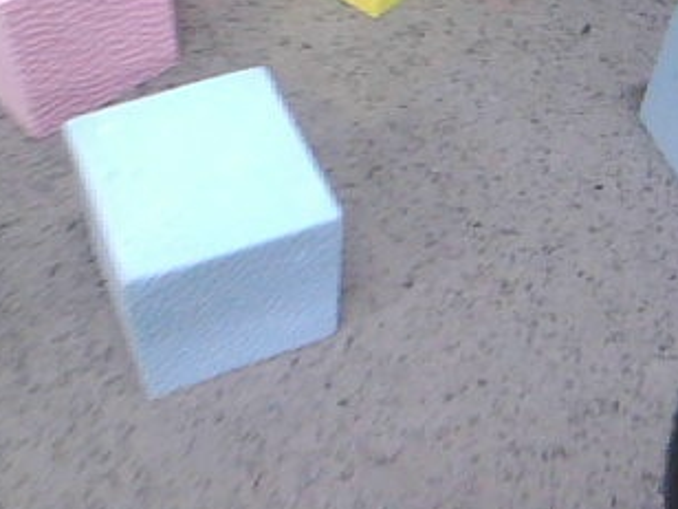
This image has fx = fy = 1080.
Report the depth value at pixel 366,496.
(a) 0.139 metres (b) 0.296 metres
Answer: b
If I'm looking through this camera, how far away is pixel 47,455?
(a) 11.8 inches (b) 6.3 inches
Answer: a
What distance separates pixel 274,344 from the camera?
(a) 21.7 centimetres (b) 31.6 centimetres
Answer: b
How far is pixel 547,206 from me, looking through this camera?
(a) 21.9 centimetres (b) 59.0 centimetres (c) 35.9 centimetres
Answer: c
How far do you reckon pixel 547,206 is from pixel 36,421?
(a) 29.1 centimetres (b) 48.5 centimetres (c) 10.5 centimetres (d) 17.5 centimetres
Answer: d
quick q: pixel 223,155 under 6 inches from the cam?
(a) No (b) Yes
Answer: a
